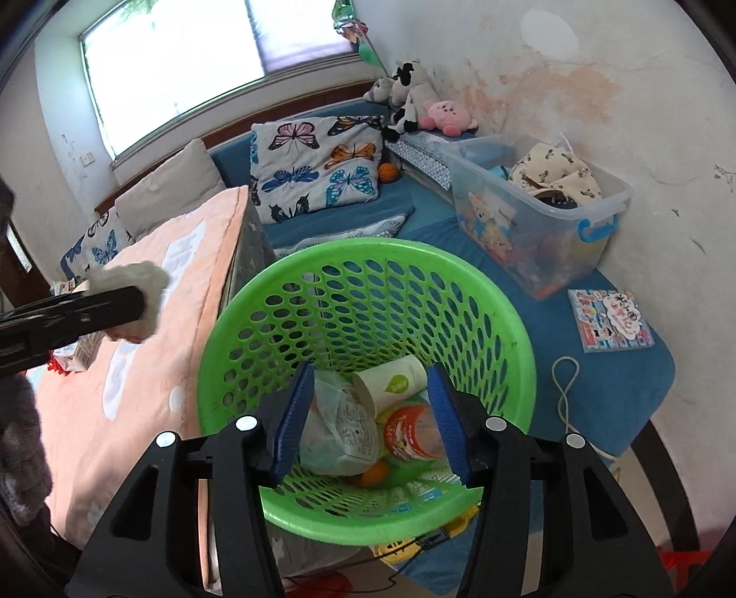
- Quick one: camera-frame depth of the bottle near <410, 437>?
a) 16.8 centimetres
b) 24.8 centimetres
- b) 24.8 centimetres
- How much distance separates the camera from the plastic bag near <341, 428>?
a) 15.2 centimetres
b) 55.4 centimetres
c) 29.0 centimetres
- c) 29.0 centimetres
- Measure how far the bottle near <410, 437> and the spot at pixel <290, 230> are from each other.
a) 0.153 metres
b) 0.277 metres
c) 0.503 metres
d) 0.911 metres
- d) 0.911 metres
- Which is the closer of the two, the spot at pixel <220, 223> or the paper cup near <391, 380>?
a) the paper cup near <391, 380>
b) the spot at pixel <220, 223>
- a) the paper cup near <391, 380>
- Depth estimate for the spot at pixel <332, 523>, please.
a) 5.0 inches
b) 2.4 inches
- a) 5.0 inches
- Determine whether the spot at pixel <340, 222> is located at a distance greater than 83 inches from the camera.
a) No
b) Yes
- a) No
